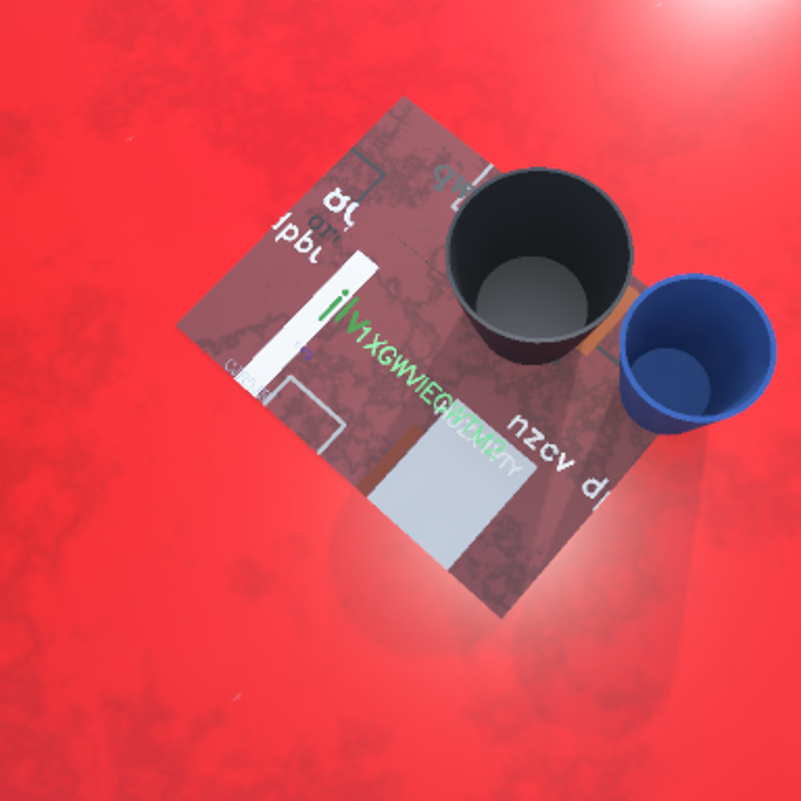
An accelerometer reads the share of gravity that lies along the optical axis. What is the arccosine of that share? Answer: 15 degrees
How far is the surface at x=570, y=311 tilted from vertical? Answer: 90 degrees
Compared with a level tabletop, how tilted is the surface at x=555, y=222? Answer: 81 degrees
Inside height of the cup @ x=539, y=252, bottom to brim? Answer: 3 inches
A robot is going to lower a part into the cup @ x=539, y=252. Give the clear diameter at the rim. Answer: 4 inches
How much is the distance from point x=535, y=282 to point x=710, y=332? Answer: 4 inches
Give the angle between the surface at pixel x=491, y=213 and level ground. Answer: 81 degrees
